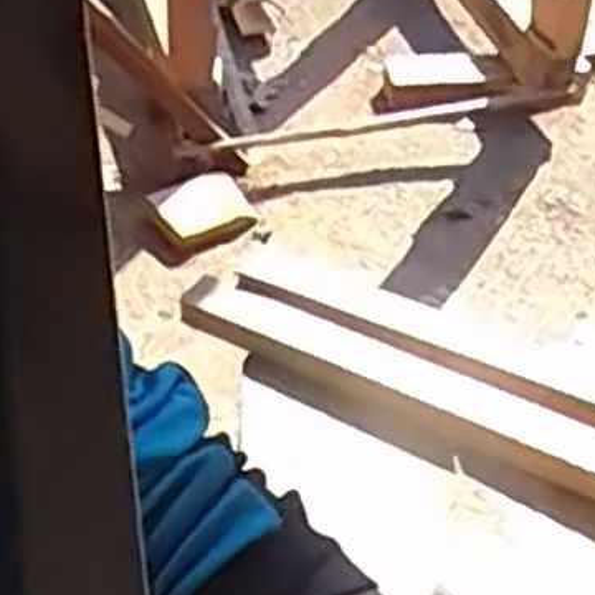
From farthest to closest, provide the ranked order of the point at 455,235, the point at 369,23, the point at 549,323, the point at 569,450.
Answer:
the point at 369,23
the point at 455,235
the point at 549,323
the point at 569,450

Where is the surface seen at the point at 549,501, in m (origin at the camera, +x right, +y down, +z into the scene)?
(0.200, 0.162, 0.919)

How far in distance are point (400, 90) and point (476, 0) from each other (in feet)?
0.857

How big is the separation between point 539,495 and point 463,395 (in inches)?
4.16

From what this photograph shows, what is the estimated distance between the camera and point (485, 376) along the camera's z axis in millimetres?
981

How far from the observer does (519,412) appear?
953 mm

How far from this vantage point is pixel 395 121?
212.0 centimetres

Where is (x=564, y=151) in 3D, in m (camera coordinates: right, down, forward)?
(0.472, -0.259, 2.044)

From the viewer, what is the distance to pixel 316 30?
2.481 meters

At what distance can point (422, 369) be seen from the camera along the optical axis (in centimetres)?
99.7

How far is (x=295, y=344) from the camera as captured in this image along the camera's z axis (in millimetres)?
1046

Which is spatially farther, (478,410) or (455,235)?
(455,235)

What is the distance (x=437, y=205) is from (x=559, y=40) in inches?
14.83

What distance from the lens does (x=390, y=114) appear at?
2.138m

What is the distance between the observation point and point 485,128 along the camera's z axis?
206.8 centimetres

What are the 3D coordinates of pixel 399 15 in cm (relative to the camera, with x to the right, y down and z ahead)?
(23.8, -65.9, 271.4)

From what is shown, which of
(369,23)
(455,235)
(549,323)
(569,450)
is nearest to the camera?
(569,450)

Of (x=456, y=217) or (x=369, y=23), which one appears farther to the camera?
(x=369, y=23)

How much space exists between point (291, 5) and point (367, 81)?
428 mm

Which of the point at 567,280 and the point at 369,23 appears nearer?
the point at 567,280

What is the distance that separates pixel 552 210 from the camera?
1.946m

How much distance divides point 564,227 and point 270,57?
2.443 ft

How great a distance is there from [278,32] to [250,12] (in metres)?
0.071
